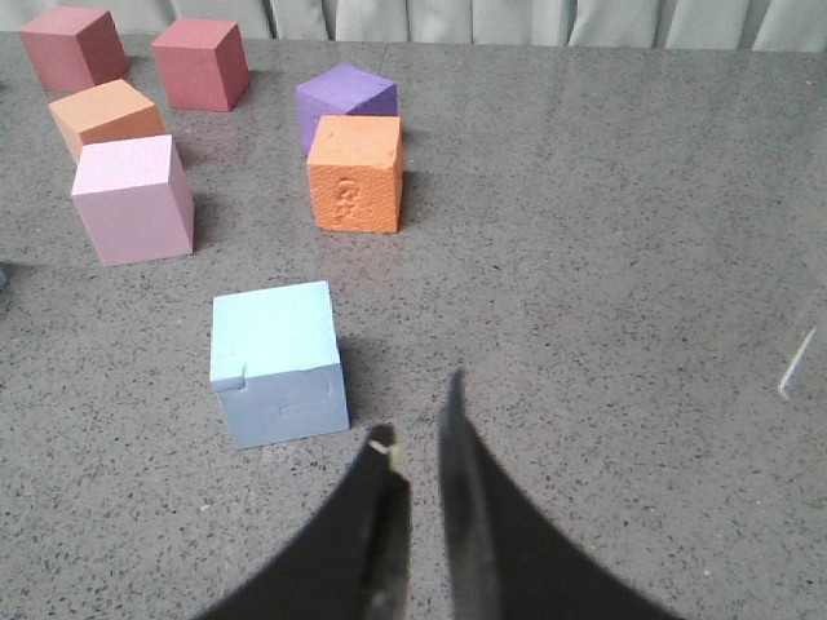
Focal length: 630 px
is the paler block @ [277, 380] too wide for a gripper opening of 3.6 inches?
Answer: No.
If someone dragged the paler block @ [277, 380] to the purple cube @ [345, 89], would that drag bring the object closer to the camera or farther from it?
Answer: Farther.
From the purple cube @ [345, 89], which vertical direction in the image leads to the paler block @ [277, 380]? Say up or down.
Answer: Down.
